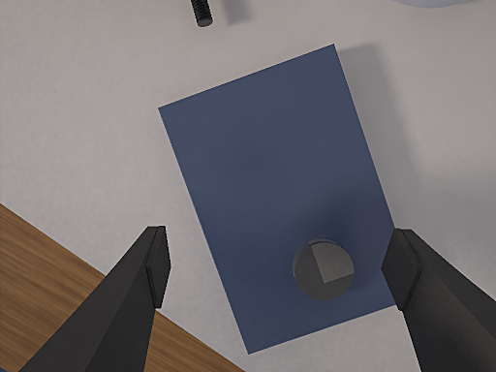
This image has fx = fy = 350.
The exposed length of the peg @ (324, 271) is 0.6 cm.
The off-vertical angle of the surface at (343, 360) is 90°.
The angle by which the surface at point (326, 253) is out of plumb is 90°.
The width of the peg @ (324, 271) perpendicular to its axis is 2.1 cm.
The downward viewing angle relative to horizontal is 86°.
